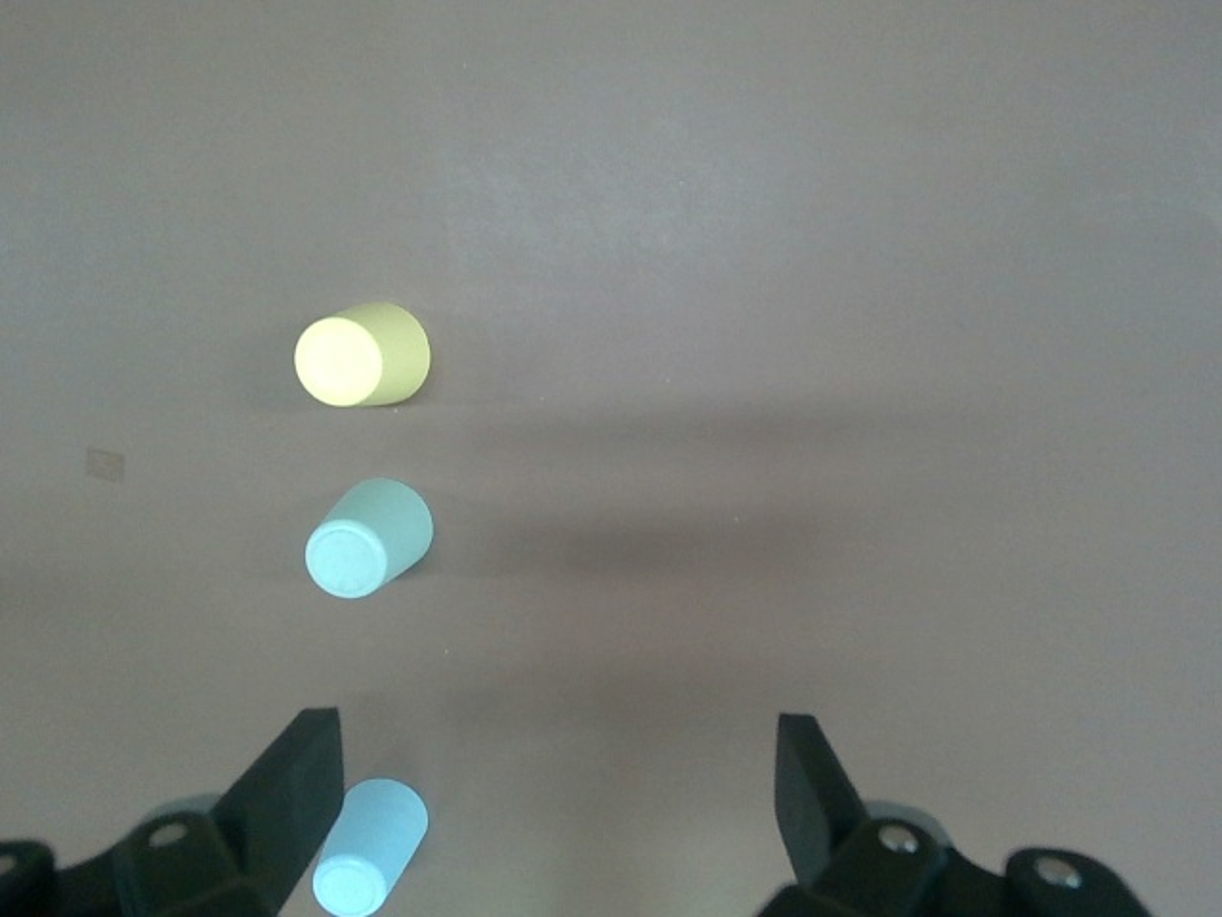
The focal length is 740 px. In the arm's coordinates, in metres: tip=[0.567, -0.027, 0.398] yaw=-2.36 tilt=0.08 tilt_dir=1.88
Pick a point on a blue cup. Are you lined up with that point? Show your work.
Blue cup: at (375, 533)
Spot straight below the gripper: (615, 442)
Gap right in the image ≈ -0.160 m
Gap up in the image ≈ -0.049 m
Image right, in the arm's axes = (cos(yaw), sin(yaw)) = (cos(-2.36), sin(-2.36)) = (-0.710, -0.704)
Image up, in the arm's axes = (-sin(yaw), cos(yaw)) = (0.704, -0.710)
Move = gap right · image right + gap up · image up = -0.160 · (-0.710, -0.704) + (-0.049) · (0.704, -0.710) = (0.079, 0.147) m
Target = tip + move = (0.567, -0.027) + (0.079, 0.147) = (0.646, 0.120) m
Distance to move = √(0.079² + 0.147²) = 0.167 m
Lined up (within 0.02 m)? 0.167 ≥ 0.02, so no
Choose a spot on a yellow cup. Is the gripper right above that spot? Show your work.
Yellow cup: at (367, 354)
Spot straight below the gripper: (615, 442)
Gap right in the image ≈ -0.154 m
Gap up in the image ≈ 0.071 m
Image right, in the arm's axes = (cos(yaw), sin(yaw)) = (cos(-2.36), sin(-2.36)) = (-0.710, -0.704)
Image up, in the arm's axes = (-sin(yaw), cos(yaw)) = (0.704, -0.710)
Move = gap right · image right + gap up · image up = -0.154 · (-0.710, -0.704) + 0.071 · (0.704, -0.710) = (0.159, 0.058) m
Target = tip + move = (0.567, -0.027) + (0.159, 0.058) = (0.726, 0.031) m
Distance to move = √(0.159² + 0.058²) = 0.169 m
Lined up (within 0.02 m)? 0.169 ≥ 0.02, so no
